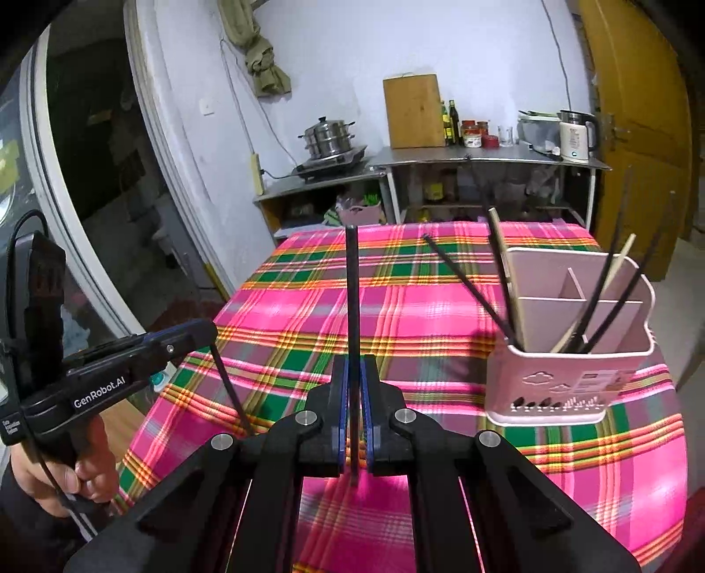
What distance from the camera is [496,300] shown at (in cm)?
35.1

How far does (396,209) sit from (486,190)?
57.8 centimetres

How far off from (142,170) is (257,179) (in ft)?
6.469

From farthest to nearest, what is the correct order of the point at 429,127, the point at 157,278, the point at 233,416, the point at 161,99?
the point at 157,278
the point at 429,127
the point at 161,99
the point at 233,416

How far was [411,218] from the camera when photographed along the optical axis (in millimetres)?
1551

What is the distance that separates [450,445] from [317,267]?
50.1 cm

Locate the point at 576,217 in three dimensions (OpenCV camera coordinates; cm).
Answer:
(122.0, -43.0, 104.5)

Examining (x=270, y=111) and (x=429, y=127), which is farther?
(x=270, y=111)

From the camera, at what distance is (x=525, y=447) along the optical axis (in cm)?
19.0

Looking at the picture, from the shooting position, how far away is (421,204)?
58.15 inches

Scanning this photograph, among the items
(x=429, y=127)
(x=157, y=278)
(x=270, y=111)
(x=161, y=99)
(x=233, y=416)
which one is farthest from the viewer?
(x=157, y=278)

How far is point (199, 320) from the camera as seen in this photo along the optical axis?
0.164 meters

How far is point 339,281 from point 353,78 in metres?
1.461

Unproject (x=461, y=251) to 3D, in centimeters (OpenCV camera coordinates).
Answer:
(20.5, -8.4, 47.2)

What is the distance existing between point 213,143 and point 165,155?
25.6cm

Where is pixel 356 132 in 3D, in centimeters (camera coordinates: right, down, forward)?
(3.1, -100.4, 145.2)

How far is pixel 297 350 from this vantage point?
377 mm

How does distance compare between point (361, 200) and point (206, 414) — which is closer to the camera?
point (206, 414)

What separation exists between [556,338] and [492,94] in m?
1.552

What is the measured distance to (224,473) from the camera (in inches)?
2.11

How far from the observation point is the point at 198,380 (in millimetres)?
366

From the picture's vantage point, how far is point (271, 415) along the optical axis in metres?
0.298

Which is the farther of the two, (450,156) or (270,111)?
(270,111)
